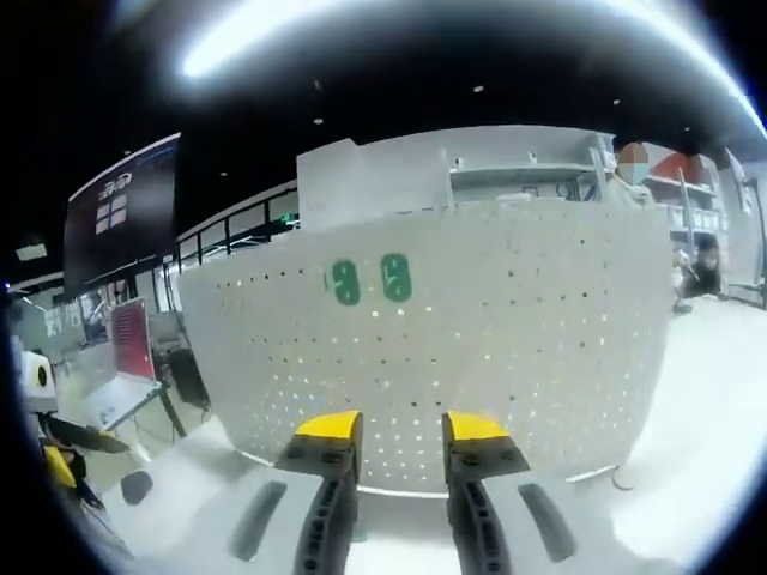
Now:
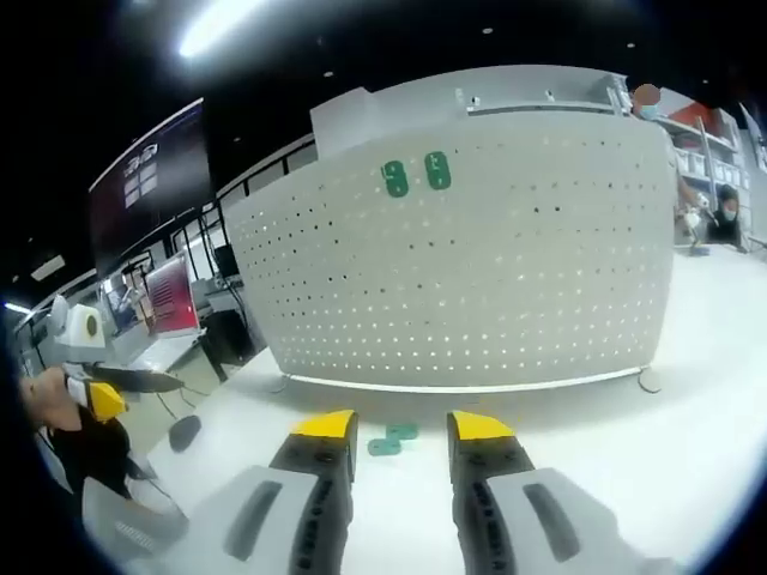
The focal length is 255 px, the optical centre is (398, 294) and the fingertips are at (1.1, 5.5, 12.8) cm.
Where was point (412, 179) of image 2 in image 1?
[365, 285]
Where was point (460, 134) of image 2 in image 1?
[423, 234]
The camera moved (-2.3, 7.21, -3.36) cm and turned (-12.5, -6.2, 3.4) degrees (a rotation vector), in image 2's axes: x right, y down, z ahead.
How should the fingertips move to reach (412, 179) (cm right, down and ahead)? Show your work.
Same point in image 1: (365, 285)
Lens distortion: too large to triangulate
Estimated depth: about 27.1 cm
Right of the camera: about 1.7 cm
Down from the camera: about -13.3 cm
From the fingertips = (right, down, depth) - fingertips = (1.7, -13.3, 27.1) - (1.1, 5.5, 12.8) = (0.6, -18.8, 14.3) cm
Would the fingertips close on that exact spot? no
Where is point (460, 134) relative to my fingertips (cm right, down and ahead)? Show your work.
Same point in image 1: (423, 234)
Lens distortion: too large to triangulate
Estimated depth: about 23.5 cm
Right of the camera: about 6.9 cm
Down from the camera: about -17.7 cm
From the fingertips = (right, down, depth) - fingertips = (6.9, -17.7, 23.5) - (1.1, 5.5, 12.8) = (5.8, -23.2, 10.7) cm
Would the fingertips close on that exact spot? no
